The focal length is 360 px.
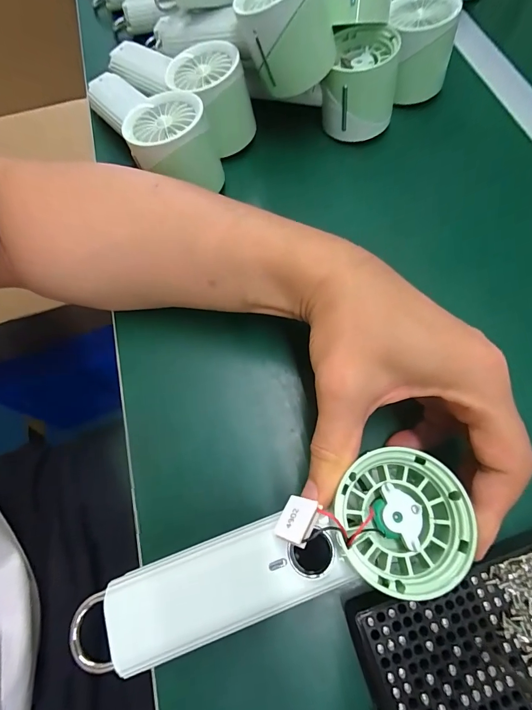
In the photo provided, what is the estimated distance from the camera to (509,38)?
714mm

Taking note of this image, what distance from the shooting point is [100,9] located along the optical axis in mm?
432

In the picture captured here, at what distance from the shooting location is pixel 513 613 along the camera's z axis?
0.182m

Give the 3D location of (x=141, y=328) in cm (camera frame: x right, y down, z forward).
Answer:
(-9.4, -2.0, 27.0)

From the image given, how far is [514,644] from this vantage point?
0.177 meters

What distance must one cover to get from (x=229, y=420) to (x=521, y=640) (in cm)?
19.2

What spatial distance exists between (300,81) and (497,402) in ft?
0.900

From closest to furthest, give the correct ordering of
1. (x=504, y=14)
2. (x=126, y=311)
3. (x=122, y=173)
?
1. (x=122, y=173)
2. (x=126, y=311)
3. (x=504, y=14)

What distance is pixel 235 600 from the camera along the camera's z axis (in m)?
0.166

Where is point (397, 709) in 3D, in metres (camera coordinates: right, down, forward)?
(0.063, 0.169, 0.170)

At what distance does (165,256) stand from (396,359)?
0.144 meters

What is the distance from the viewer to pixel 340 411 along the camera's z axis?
0.167m

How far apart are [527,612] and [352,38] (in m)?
0.420

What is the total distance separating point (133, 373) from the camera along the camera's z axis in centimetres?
26.0

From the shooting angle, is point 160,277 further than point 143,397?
No

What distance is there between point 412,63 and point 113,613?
44.7 cm

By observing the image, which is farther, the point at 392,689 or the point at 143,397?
the point at 143,397

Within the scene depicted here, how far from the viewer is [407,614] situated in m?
0.184

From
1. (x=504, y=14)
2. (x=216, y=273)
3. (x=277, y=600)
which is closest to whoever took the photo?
(x=277, y=600)

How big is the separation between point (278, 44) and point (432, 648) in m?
0.384

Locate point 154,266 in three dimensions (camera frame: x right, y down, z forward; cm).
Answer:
(-6.9, -5.5, 22.2)

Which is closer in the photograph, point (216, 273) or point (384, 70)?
point (216, 273)

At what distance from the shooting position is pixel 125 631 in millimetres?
163
